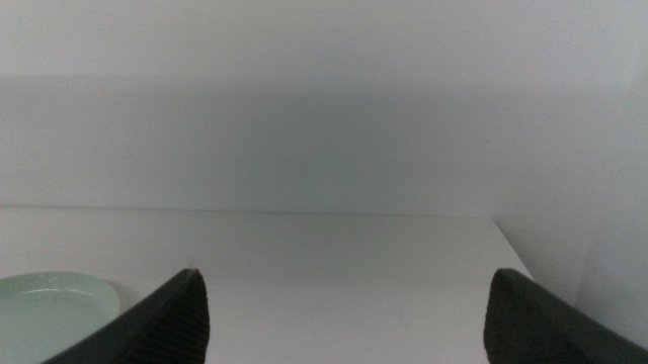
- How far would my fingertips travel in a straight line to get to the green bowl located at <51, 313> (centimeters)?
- around 42 centimeters
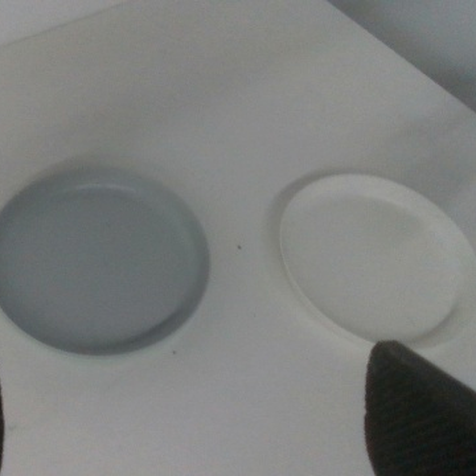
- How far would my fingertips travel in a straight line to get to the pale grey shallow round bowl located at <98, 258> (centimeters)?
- around 42 centimeters
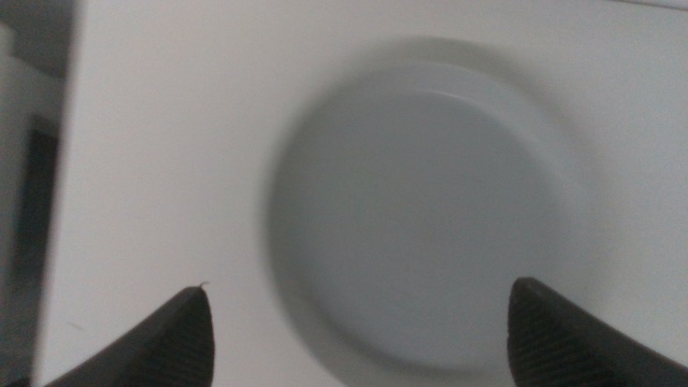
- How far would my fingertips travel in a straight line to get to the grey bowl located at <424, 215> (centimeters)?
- around 17 centimeters
